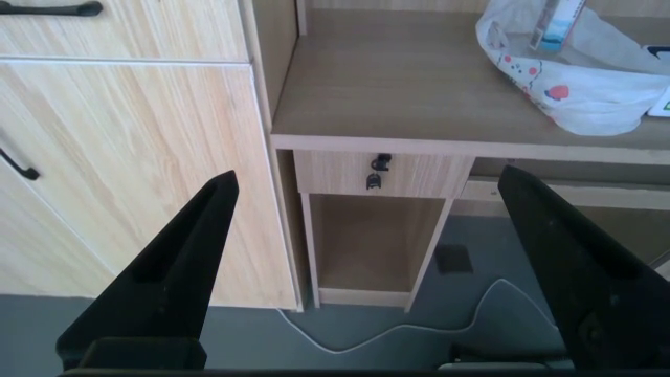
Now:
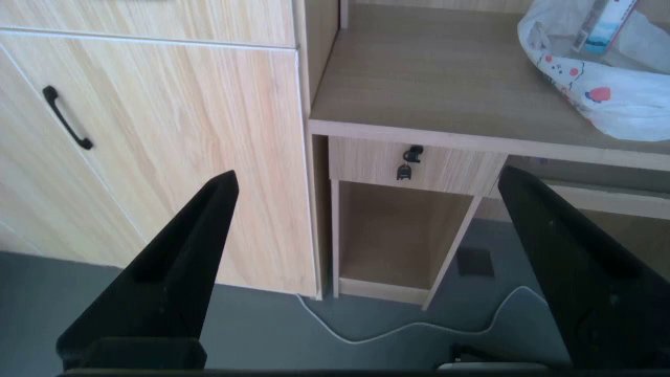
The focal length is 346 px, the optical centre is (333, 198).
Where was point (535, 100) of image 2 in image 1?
[498, 99]
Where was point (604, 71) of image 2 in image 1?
[561, 69]
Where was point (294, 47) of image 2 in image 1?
[248, 61]
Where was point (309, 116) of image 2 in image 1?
[271, 131]
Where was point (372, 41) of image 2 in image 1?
[332, 47]
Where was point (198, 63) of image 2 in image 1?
[146, 83]
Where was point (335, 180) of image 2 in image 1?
[305, 193]
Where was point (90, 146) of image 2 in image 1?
[36, 176]
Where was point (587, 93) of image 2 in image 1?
[547, 92]
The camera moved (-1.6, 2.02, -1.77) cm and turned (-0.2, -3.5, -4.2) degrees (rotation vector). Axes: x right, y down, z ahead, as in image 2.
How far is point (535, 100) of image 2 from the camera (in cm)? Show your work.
In image 1: (498, 99)
Lens distortion: small
With the camera's turn undone = (498, 99) rotated by (0.2, 3.5, 4.2) degrees = (532, 108)
Shift in y = 108 - 100 = 8 px, too small to triangulate
Depth: about 57.1 cm
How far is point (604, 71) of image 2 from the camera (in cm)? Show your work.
In image 1: (561, 69)
Lens distortion: small
With the camera's turn undone = (561, 69) rotated by (0.2, 3.5, 4.2) degrees = (602, 80)
Shift in y = 80 - 71 = 9 px, too small to triangulate
Depth: about 48.2 cm
